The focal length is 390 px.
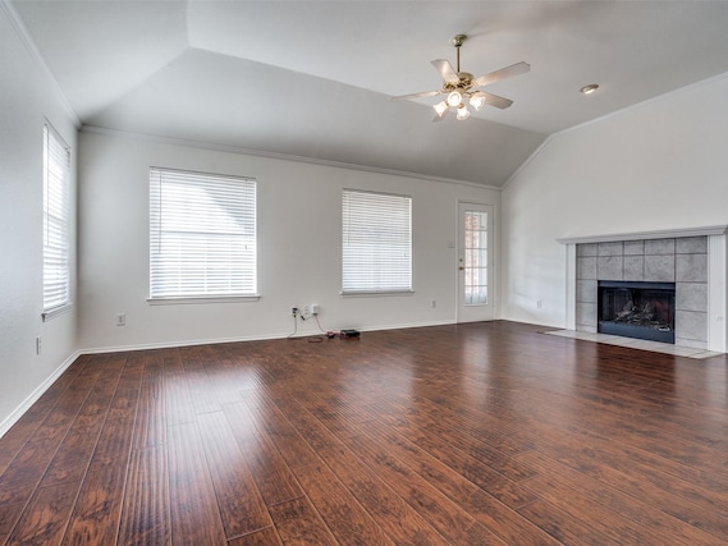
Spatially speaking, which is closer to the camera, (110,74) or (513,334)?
(110,74)

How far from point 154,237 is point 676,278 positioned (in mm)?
6139

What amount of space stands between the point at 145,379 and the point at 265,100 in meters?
3.06

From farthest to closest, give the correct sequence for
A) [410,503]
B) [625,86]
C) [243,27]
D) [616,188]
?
[616,188]
[625,86]
[243,27]
[410,503]

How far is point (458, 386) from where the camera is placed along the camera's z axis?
3.06 metres

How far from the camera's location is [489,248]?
7.00 metres

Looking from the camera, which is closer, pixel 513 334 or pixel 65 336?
pixel 65 336

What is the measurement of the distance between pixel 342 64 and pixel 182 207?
8.14 feet

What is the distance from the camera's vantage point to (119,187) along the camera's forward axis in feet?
14.2

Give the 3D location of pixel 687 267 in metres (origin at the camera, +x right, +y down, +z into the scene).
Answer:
(3.75, -0.06, 4.50)

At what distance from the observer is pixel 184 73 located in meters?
3.75

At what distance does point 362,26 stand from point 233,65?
4.51 ft

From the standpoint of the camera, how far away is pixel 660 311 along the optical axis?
16.3 feet

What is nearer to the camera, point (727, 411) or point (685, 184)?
point (727, 411)

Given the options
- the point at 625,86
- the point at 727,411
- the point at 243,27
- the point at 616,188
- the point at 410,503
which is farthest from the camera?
the point at 616,188

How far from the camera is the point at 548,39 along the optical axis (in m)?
3.42

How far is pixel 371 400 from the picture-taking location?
277 centimetres

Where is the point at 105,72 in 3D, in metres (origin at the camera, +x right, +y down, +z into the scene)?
(-2.22, -1.73, 3.35)

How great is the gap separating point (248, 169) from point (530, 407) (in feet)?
13.7

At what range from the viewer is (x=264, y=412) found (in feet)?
8.36

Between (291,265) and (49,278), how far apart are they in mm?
2591

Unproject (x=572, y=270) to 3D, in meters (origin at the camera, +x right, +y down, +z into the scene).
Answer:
(3.08, -0.04, 5.74)

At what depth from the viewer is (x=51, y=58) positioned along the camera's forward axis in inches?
114
